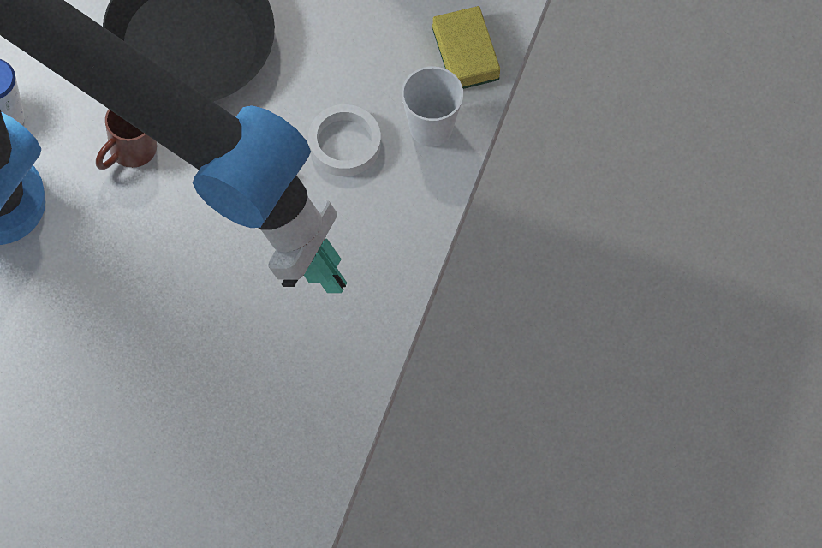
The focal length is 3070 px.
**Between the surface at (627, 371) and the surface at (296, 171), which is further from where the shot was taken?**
The surface at (627, 371)

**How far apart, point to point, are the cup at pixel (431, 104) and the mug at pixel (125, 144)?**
0.43 metres

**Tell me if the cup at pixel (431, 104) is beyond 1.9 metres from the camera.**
Yes

